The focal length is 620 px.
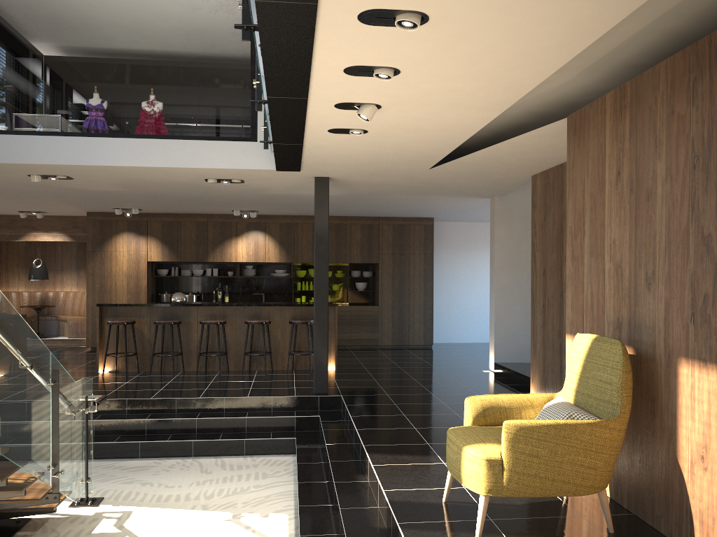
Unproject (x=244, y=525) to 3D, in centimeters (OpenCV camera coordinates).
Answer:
(-91, 199, 497)

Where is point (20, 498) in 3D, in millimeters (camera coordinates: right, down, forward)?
(-2476, 1628, 4550)

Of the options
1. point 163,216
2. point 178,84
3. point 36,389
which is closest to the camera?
point 36,389

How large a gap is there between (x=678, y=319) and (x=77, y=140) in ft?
20.7

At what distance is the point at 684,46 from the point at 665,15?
61 cm

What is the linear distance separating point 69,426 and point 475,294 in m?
10.1

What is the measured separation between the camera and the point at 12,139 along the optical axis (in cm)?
689

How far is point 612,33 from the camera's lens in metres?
3.94

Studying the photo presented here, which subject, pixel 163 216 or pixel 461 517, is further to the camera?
pixel 163 216

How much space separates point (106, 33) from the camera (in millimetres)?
28526

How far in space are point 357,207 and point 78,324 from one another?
6.58 meters

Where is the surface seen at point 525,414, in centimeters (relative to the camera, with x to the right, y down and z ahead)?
(108, 89, 402)

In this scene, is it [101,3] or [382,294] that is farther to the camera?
[101,3]

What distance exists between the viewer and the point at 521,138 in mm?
5508

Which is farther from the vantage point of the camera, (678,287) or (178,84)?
(178,84)

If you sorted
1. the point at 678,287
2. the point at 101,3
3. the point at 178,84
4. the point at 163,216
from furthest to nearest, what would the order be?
the point at 178,84
the point at 101,3
the point at 163,216
the point at 678,287

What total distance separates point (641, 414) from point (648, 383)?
211mm

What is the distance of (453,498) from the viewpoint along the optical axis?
4.06 m

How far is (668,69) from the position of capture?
11.4 feet

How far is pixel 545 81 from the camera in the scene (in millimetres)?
4920

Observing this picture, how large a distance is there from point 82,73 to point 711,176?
104 feet

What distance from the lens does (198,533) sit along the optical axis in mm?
4818

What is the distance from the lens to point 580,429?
11.1 ft
